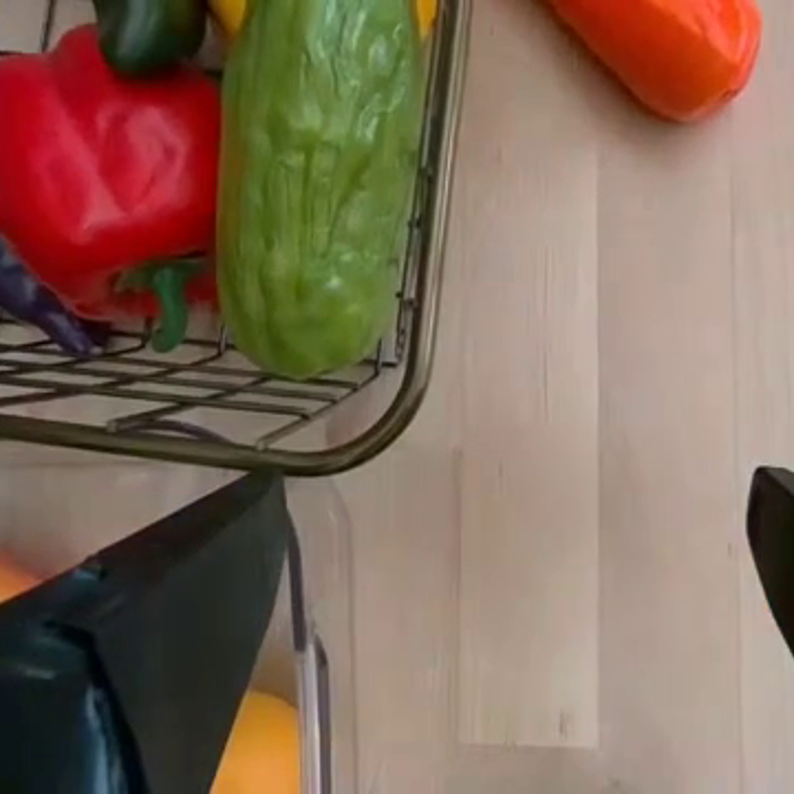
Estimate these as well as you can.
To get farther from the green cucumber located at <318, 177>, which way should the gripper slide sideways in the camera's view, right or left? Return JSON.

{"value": "right"}

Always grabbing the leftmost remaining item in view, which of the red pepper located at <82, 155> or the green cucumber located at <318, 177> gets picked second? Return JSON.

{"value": "the green cucumber"}

